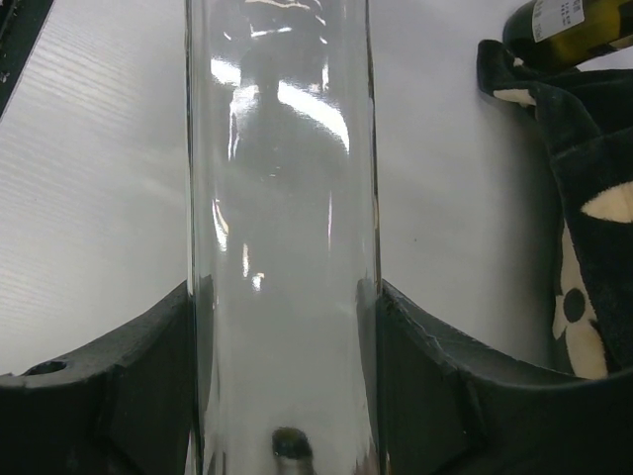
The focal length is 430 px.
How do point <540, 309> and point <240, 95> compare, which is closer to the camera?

Point <240, 95> is closer.

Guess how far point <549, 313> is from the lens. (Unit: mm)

It's about 478 millimeters away.

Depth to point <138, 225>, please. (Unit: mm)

The camera is 289 millimeters from point <138, 225>.

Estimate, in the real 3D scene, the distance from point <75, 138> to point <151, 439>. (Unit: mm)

Roughly 250 millimeters.

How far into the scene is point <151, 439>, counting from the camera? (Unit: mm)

Around 82 millimeters.

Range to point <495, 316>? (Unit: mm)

The camera is 442 millimeters from point <495, 316>.

